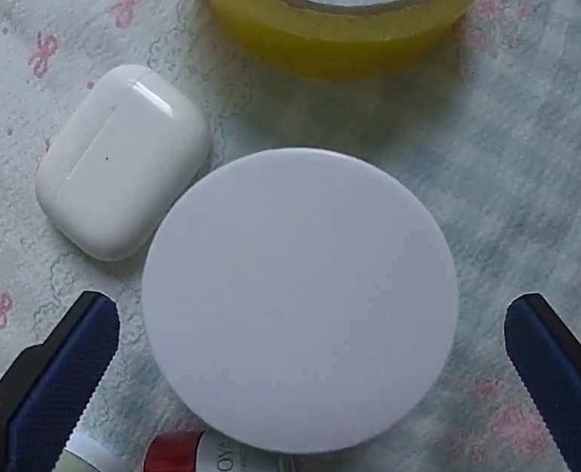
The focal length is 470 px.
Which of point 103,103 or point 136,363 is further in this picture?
point 136,363

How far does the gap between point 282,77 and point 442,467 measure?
149 millimetres

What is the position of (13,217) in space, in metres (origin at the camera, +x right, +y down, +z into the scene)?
(-0.100, -0.003, 0.146)

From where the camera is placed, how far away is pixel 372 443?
14.9 cm

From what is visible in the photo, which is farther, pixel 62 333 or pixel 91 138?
pixel 91 138

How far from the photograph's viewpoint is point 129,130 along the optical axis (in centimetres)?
12.7

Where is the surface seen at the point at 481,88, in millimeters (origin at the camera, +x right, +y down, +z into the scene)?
(63, -47, 138)

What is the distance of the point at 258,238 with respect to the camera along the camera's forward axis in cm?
9.3

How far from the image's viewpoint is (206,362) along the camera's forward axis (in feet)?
0.32

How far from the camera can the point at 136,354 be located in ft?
0.49

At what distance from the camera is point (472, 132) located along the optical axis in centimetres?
13.9

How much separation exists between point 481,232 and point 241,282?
86 millimetres

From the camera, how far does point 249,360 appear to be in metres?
0.10

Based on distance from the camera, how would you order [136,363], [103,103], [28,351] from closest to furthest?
[28,351] → [103,103] → [136,363]

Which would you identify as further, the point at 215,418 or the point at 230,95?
the point at 230,95

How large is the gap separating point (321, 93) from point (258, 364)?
0.284 ft

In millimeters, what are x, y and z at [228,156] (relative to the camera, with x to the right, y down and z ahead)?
(-19, -25, 142)

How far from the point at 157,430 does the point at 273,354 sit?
8.6 centimetres

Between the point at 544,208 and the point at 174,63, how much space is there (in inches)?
5.26

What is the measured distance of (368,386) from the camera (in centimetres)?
9.4

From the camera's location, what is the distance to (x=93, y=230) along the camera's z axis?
0.13 metres

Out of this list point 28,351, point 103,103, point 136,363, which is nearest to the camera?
point 28,351

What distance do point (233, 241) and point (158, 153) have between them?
0.164ft
